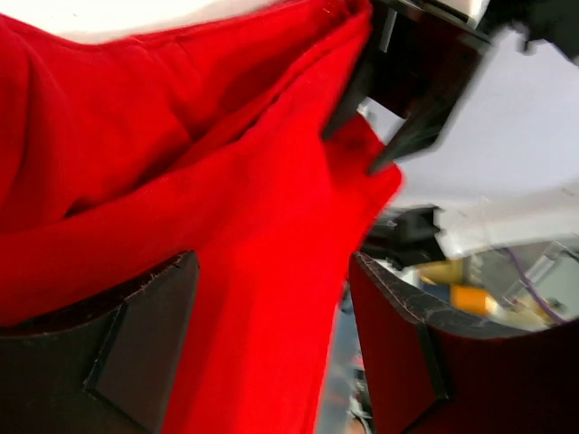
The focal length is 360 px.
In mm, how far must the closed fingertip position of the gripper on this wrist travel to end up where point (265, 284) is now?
68

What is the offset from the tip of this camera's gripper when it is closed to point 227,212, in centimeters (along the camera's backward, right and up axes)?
(-2.1, -2.1, 2.0)

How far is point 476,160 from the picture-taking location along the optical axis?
0.762 meters

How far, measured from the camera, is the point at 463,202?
866 mm

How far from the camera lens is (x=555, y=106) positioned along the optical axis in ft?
2.056

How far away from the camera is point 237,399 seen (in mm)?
187

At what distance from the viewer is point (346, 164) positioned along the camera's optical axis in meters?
0.349

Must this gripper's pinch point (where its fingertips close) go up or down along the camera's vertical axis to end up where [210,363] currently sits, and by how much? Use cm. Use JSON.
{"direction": "down", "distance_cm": 5.1}

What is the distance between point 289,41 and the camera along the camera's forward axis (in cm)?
20.3

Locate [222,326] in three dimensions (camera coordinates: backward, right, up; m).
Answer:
(-0.176, -0.030, -0.053)

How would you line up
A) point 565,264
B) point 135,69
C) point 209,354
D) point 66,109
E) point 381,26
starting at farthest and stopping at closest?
point 565,264
point 381,26
point 209,354
point 135,69
point 66,109

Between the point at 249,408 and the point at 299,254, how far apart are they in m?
0.105

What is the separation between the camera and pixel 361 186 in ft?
1.160

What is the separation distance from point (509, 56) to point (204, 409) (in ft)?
2.266

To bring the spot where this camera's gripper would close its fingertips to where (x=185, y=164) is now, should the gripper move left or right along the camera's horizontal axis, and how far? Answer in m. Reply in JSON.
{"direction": "left", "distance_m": 0.034}

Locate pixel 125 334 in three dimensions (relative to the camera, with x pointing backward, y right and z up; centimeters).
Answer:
(-8.8, -3.9, -2.8)

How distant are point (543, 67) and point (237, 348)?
68.5cm

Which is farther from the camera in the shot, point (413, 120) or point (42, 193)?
point (413, 120)

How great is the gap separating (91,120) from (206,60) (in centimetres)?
6.6

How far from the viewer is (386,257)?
56.7 cm

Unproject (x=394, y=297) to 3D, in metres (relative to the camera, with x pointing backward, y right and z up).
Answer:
(-0.094, 0.030, -0.020)

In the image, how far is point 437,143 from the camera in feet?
1.069

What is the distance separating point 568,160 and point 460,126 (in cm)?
22.5

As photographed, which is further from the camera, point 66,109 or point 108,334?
point 66,109

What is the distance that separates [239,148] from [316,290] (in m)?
0.147

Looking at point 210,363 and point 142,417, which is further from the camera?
point 210,363

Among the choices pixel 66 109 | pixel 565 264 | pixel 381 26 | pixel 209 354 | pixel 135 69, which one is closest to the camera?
pixel 66 109
